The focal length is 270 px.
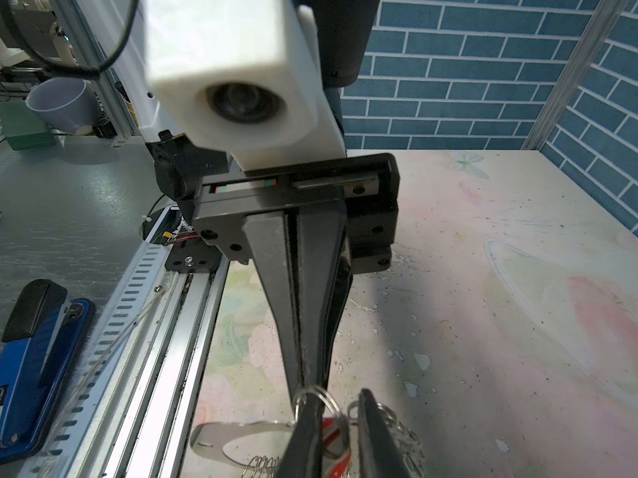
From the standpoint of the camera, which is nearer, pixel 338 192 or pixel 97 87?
pixel 338 192

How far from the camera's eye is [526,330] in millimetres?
333

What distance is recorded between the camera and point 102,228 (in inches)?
18.03

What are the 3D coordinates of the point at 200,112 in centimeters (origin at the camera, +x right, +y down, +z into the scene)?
(-3.0, -3.0, 7.1)

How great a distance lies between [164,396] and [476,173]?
66.7 centimetres

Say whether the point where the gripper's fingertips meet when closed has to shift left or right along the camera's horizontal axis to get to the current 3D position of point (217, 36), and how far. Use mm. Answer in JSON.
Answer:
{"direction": "left", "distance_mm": 27}

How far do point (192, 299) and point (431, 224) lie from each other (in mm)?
395

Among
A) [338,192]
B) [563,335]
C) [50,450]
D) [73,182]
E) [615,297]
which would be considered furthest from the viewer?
[73,182]

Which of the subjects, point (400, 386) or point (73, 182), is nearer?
point (400, 386)

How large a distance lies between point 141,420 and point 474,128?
824 mm

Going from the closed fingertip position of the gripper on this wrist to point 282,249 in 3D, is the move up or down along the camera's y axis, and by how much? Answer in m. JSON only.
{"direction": "up", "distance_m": 0.049}

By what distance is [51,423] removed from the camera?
0.272 metres

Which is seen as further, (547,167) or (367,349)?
(547,167)

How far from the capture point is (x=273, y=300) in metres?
0.117

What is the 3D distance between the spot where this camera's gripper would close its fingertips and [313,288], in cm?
4.1

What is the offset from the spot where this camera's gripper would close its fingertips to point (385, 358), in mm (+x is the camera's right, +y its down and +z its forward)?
(74, 78, 217)

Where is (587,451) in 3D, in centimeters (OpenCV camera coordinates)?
(26.8, 19.8, 24.6)

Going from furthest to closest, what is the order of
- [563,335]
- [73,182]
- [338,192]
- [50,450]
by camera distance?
[73,182] > [563,335] > [50,450] > [338,192]

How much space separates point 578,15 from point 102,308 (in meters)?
0.961

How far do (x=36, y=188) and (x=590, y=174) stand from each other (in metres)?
1.116

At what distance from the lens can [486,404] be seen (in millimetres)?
276

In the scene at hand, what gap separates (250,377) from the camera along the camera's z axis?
0.299 metres

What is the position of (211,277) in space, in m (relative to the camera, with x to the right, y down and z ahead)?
(-0.154, 0.053, 0.395)

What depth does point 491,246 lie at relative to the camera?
434mm

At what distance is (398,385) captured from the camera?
0.949 ft

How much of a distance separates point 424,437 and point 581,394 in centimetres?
19.3

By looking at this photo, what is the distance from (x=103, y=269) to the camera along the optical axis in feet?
1.315
